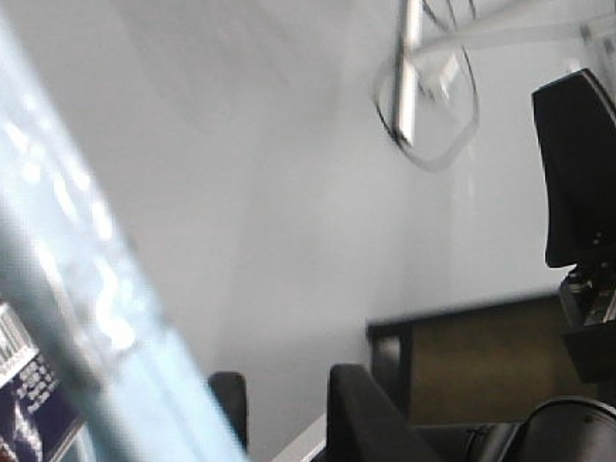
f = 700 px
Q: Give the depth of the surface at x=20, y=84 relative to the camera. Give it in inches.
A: 2.4 in or so.
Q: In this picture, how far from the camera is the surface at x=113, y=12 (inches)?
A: About 55.1 in.
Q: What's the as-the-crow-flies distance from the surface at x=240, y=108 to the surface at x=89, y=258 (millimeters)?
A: I'd say 1604 mm.
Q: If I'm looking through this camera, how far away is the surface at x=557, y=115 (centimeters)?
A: 29.0 cm or so.
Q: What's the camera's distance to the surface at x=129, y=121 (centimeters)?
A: 136.7 cm.
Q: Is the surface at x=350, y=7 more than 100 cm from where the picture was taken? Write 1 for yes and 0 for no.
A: 1
